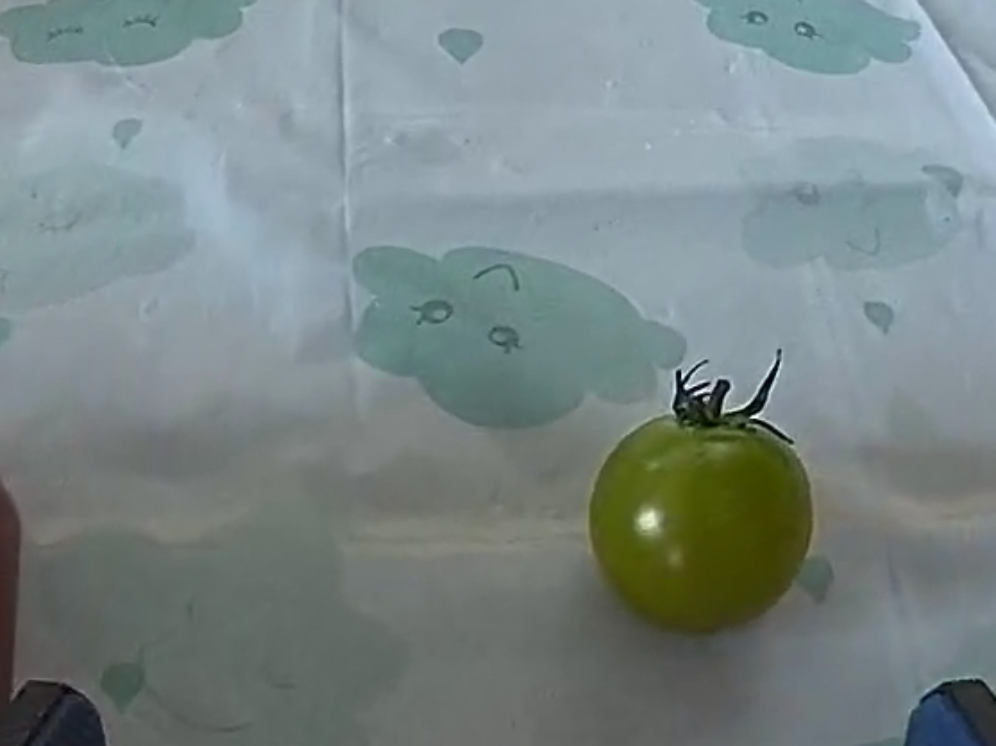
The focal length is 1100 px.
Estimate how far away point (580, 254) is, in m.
0.234
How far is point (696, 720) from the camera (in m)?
0.176
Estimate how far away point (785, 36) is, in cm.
28.8
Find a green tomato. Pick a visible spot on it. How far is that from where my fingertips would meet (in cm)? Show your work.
Where the fingertips would meet: at (505, 678), depth ≈ 13.1 cm
Green tomato: at (698, 519), depth ≈ 16.5 cm
Ahead = object depth - fingertip depth = 16.5 - 13.1 = 3.4 cm
Right of the fingertips ≈ 2.9 cm
Down from the fingertips ≈ -1.5 cm
Distance = √(ahead² + right² + down²) = √(3.4² + 2.9² + (-1.5)²) = 4.7 cm
